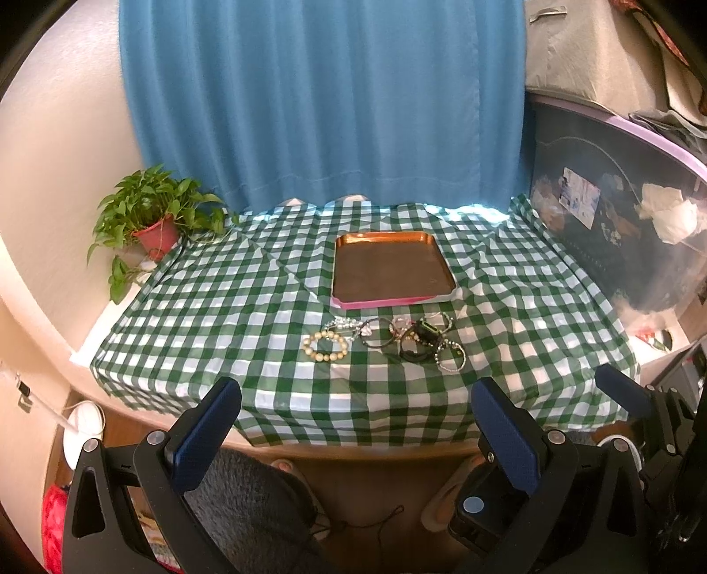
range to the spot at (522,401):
13.9 inches
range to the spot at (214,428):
3.5 inches
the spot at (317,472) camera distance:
28.0 inches
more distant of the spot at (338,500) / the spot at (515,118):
The spot at (338,500)
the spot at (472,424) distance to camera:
15.8 inches
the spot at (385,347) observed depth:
17.5 inches
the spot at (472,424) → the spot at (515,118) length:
29.7 inches
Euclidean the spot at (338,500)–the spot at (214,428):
30.6 inches
